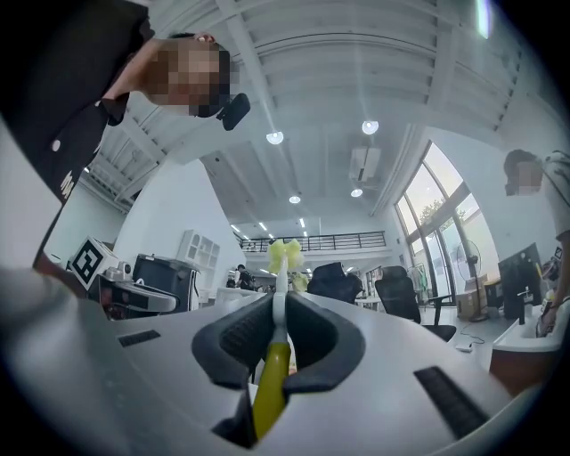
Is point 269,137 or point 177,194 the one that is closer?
point 177,194

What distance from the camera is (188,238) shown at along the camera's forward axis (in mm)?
2413

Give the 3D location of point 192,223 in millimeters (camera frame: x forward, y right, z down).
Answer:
(2682, -2062, -64)

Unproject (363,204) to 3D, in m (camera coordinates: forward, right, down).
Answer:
(6.073, 3.938, -1.117)

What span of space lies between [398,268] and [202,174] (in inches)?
165.97

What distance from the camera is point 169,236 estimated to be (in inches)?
81.87

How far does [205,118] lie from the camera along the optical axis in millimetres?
1202

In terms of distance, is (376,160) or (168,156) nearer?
(168,156)

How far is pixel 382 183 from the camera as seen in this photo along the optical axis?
4.493 metres

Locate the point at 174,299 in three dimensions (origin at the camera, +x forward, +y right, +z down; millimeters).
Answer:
(161, -174, 115)

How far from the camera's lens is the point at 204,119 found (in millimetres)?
1211

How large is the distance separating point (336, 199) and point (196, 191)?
19.014 feet

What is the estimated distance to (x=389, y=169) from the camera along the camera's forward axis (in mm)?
3826

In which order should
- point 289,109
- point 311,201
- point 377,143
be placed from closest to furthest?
point 289,109 < point 377,143 < point 311,201

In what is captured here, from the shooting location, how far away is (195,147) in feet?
4.420

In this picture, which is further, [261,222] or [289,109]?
[261,222]

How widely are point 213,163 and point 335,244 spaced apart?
6.453 m

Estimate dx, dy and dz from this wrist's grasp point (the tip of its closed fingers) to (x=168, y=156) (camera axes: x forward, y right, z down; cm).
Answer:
(129.5, -161.0, -104.0)

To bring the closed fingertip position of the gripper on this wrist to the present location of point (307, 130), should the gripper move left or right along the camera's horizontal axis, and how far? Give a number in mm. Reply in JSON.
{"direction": "right", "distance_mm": 733}

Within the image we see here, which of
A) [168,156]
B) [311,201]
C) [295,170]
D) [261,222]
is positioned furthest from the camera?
[261,222]

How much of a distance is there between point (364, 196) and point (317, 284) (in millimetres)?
5929

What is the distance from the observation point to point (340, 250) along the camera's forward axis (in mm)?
5461

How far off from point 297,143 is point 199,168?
3.160 m

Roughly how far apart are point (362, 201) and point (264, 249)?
5.555 m

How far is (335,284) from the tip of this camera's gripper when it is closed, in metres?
1.144

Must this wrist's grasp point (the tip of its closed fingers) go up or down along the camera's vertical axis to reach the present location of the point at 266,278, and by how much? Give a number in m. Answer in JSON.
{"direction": "down", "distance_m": 2.516}

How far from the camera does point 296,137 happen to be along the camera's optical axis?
154.61 inches
